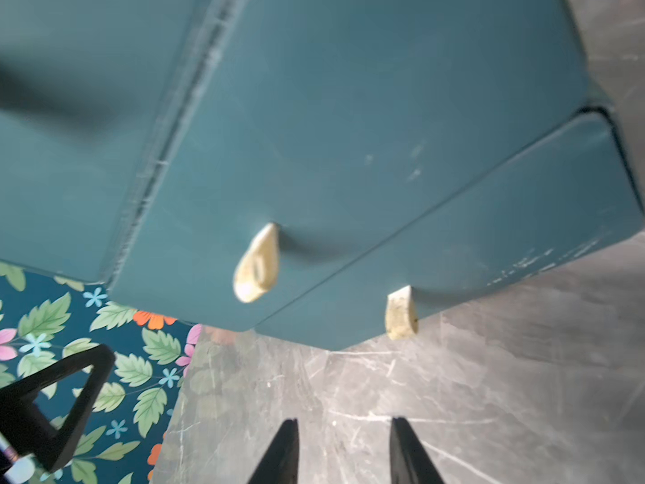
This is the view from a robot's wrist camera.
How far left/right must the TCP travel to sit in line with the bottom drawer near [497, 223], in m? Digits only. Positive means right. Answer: 0.06
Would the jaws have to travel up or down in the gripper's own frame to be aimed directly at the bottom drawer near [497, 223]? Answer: up
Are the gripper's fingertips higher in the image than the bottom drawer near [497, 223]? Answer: no
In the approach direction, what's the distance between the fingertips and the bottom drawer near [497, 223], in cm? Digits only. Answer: 4
